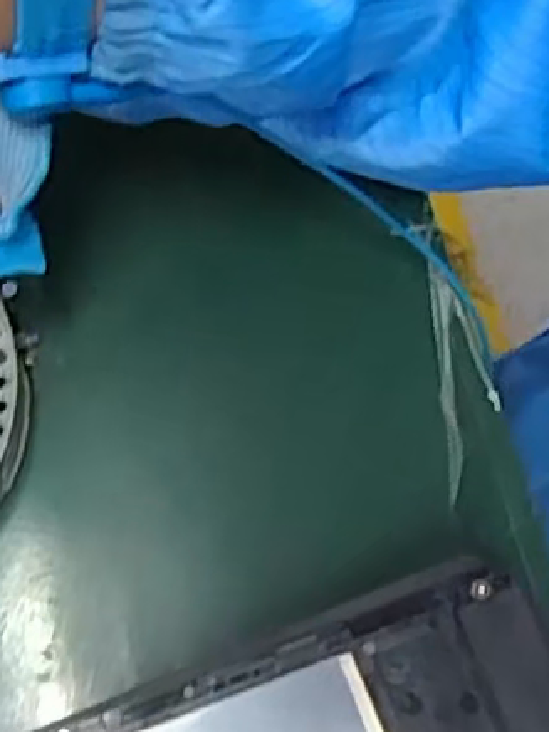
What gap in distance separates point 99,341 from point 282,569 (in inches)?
3.22

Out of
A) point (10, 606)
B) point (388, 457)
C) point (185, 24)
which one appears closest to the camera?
point (185, 24)

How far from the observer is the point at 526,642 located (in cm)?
24.1

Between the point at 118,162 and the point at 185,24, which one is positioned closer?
the point at 185,24

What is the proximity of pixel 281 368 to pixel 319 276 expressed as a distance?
1.15 inches

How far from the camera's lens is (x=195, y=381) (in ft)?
0.963

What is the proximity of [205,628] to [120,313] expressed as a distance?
92 millimetres

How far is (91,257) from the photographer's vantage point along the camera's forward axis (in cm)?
29.3

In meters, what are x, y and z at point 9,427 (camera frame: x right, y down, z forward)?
(-0.069, 0.016, 0.264)

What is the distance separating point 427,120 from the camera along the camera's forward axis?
28.3cm

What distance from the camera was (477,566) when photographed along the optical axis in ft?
0.822

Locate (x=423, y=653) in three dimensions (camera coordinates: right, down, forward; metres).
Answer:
(0.033, 0.066, 0.236)

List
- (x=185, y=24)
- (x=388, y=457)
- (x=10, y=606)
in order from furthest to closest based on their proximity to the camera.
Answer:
(x=388, y=457) > (x=10, y=606) > (x=185, y=24)

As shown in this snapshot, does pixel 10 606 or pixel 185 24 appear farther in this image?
pixel 10 606

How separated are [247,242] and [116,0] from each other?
0.308ft

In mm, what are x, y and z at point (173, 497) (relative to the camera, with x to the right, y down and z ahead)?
(-28, 36, 281)

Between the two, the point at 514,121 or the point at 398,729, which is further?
the point at 514,121

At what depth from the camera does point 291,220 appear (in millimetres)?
305

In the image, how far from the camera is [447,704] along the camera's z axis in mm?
233

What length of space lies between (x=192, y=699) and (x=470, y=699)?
2.45 inches

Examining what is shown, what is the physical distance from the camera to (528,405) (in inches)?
16.75

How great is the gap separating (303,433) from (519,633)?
0.082m

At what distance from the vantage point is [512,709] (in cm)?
23.5
